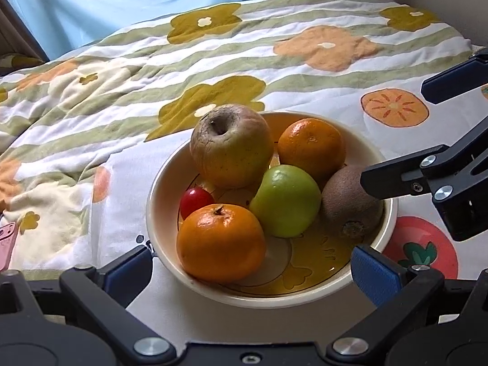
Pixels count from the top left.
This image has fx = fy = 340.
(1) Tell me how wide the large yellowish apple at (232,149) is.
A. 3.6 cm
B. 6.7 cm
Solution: B
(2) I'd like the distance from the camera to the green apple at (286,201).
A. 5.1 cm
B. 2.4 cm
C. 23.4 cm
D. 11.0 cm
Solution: C
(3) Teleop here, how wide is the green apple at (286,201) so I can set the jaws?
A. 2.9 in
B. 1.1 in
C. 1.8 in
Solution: C
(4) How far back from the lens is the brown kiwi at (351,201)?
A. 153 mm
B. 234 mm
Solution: B
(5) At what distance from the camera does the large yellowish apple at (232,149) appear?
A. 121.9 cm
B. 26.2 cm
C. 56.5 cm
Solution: B
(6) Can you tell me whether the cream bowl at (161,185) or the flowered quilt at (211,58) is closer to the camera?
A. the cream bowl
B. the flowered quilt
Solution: A
